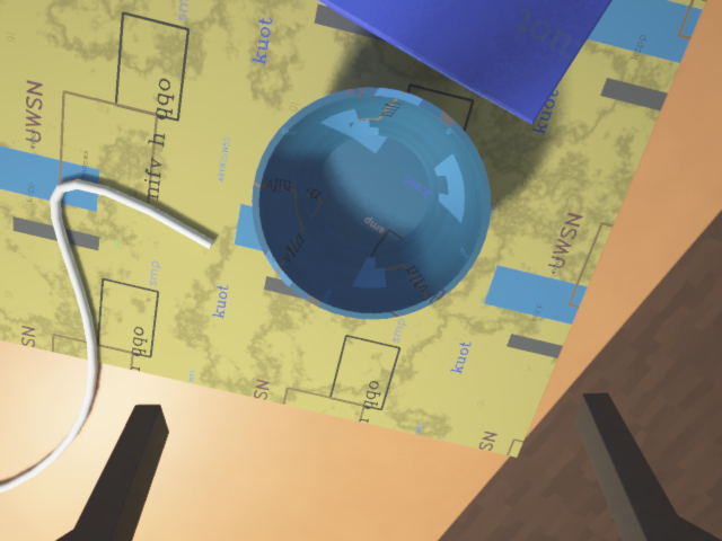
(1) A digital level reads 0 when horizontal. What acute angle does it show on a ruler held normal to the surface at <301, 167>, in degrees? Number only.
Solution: 36
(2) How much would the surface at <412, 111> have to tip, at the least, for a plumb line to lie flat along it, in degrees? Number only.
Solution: 24
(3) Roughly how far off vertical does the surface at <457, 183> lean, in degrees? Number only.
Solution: 33
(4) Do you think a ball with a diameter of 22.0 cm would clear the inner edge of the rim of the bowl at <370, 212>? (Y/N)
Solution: N
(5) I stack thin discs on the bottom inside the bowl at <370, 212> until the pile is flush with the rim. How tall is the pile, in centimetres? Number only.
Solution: 4.0
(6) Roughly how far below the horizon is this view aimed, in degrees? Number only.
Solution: 69
